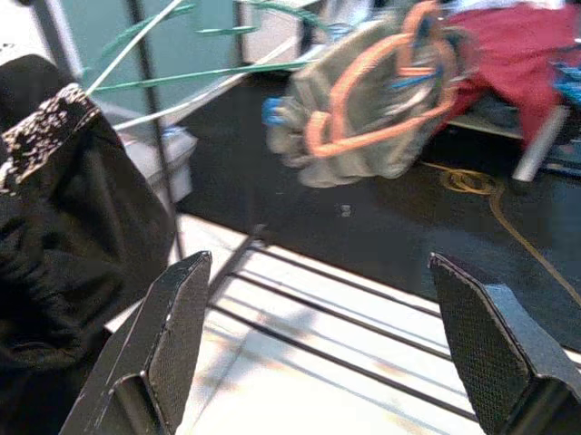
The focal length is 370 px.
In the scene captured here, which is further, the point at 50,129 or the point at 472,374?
the point at 50,129

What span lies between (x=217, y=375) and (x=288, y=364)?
0.17 m

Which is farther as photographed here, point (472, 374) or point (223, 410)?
point (223, 410)

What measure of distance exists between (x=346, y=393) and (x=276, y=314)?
26.1cm

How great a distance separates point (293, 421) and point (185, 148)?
2.438 feet

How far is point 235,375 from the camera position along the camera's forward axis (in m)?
0.87

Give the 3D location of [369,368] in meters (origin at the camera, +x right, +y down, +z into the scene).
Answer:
(0.192, 0.379, 0.900)

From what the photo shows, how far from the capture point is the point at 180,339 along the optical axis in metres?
0.08

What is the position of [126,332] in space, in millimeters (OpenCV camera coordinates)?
(-33, 24, 74)

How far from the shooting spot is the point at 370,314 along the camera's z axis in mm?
1010

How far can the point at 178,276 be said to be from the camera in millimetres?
91

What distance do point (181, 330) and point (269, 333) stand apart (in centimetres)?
90.2

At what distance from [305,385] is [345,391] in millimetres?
94

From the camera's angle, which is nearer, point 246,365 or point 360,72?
point 360,72

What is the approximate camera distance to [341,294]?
1.05 m

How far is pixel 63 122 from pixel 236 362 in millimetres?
728

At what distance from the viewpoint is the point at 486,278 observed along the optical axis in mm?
92

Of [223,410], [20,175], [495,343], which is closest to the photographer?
[495,343]

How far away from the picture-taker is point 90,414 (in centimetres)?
6.1

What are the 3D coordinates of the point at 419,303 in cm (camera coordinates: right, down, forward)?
(36.2, 25.2, 103.8)

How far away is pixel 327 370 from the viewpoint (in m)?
0.89

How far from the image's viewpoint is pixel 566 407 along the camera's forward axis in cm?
6.8

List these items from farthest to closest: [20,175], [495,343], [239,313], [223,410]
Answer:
[239,313] > [223,410] > [20,175] > [495,343]
